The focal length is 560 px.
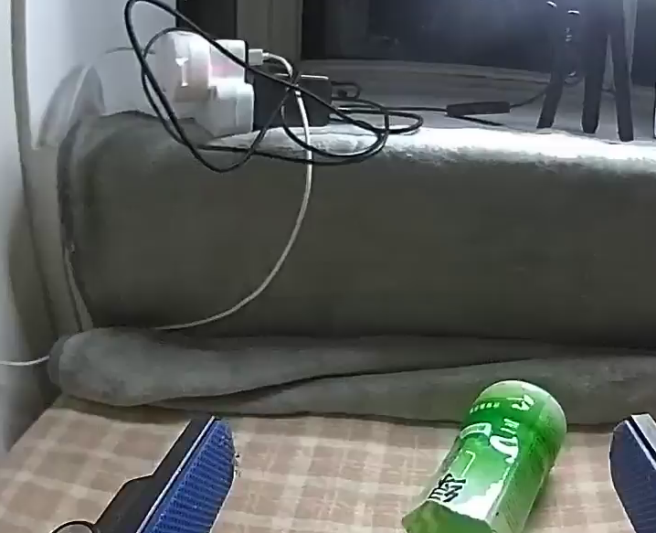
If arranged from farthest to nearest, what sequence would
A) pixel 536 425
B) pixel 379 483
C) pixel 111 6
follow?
pixel 111 6 > pixel 379 483 > pixel 536 425

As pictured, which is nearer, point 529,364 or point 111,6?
point 529,364

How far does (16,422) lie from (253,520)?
0.873 feet

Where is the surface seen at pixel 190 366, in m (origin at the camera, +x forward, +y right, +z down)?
(0.418, -0.107, 0.075)

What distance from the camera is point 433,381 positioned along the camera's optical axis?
0.394 m

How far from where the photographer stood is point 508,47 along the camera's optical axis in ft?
3.438

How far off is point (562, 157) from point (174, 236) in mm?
291

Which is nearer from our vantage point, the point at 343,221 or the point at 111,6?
the point at 343,221

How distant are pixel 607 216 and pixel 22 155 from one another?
18.95 inches

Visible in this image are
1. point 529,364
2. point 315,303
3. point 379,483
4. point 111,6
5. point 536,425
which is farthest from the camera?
point 111,6

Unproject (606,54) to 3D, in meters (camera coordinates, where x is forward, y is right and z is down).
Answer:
(0.395, 0.221, -0.176)

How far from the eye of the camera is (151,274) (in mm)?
441

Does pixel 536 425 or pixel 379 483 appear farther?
pixel 379 483

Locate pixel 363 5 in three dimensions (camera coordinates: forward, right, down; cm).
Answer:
(107.5, 5.7, -53.7)

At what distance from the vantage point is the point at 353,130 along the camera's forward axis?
397mm

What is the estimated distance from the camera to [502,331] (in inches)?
16.19

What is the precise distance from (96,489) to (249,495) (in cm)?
10.8

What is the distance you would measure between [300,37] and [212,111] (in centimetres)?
80.0

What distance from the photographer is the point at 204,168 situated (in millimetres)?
400

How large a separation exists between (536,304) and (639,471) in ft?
1.077

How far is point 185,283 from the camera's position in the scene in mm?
440

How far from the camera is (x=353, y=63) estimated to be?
3.650 ft

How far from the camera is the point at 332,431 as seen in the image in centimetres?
39.3
